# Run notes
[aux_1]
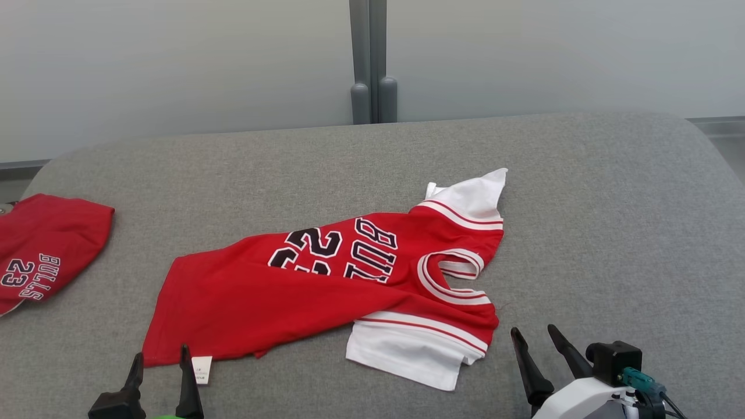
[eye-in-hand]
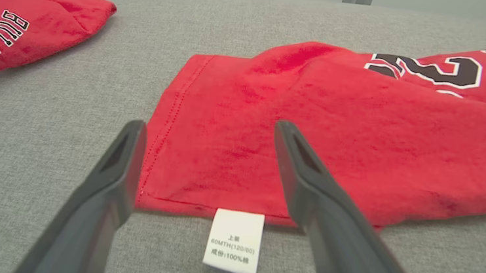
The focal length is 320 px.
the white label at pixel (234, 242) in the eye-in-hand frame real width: 26 millimetres
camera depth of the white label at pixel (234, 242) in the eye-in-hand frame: 160 millimetres
